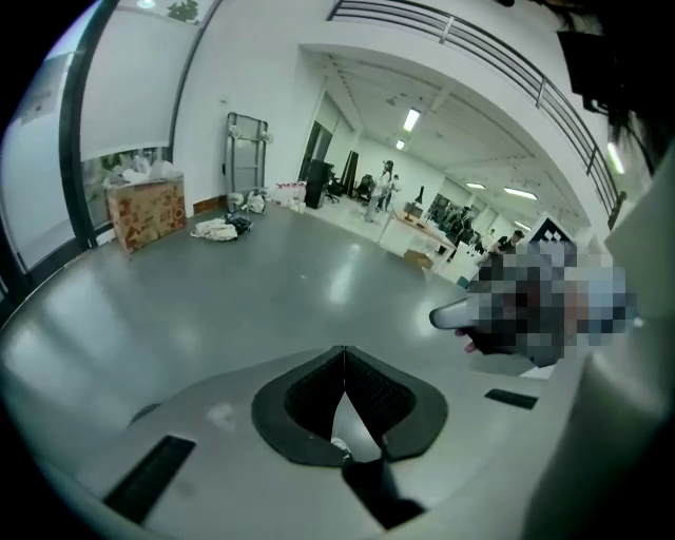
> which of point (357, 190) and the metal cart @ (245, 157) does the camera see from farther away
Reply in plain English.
Point (357, 190), it's more distant.
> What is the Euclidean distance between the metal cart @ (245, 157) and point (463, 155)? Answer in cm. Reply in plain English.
roughly 498 centimeters
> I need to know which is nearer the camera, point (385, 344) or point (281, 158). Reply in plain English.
The closer one is point (385, 344).
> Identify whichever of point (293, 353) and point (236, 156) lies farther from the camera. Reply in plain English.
I'd go with point (236, 156).
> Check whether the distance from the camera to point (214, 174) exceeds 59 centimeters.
yep
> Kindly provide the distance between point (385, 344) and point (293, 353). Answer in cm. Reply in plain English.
My estimate is 53 centimeters.
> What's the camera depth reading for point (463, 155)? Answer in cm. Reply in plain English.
The camera is 311 centimeters from point (463, 155).
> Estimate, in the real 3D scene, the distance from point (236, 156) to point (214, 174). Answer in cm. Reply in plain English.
Approximately 30 centimeters.
